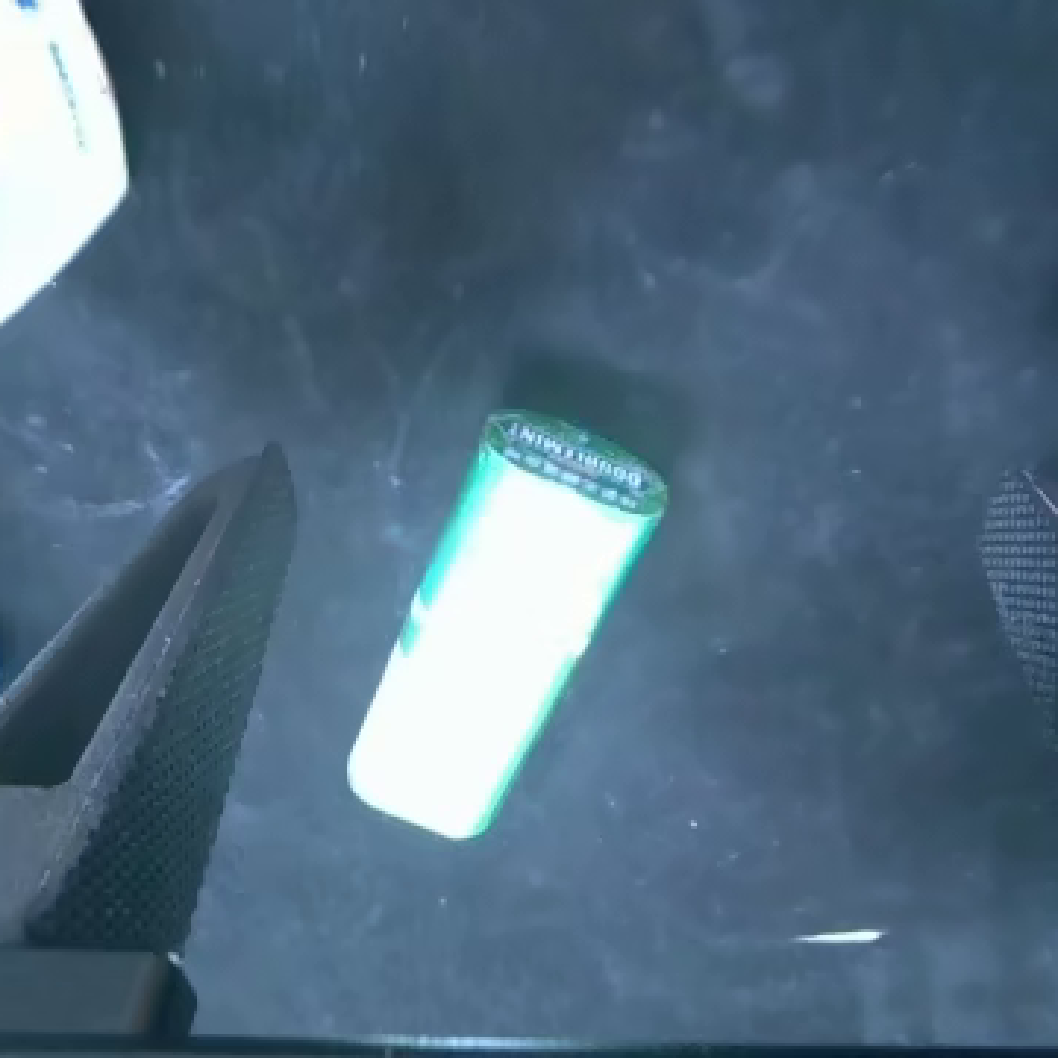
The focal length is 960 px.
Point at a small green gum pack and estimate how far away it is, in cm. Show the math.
Position in the image: (506, 624)
Edges: (415, 592), (578, 660)
Span in pixels = √((578 - 415)² + (660 - 592)²) = 177 px
True span ≈ 3.0 cm
Depth = focal length × true span / span in pixels = 960 × 3.0 / 177 = 16.3 cm
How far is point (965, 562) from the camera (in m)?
0.164
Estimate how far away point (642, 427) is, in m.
0.155
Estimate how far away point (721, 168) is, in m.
0.133
